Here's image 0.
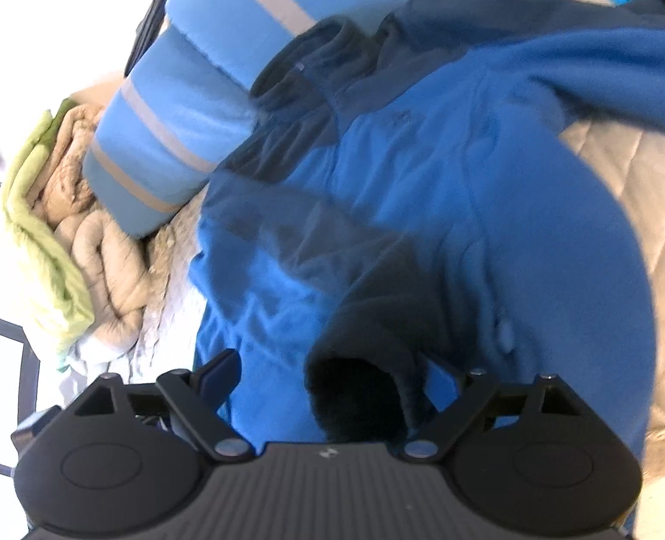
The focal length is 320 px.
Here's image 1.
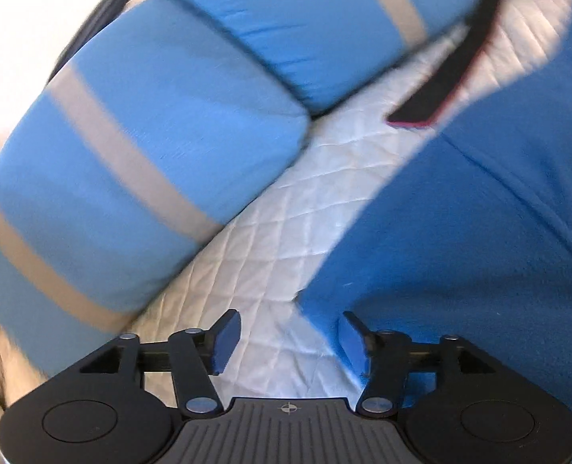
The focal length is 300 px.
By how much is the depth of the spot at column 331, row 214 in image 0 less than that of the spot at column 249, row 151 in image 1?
9.7 cm
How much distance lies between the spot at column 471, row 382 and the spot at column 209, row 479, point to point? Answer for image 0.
7.9 cm
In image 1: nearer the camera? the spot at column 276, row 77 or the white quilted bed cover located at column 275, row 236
the white quilted bed cover located at column 275, row 236
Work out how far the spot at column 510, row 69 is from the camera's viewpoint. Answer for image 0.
20.6 cm
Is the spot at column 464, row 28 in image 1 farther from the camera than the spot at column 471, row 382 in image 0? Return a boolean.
true
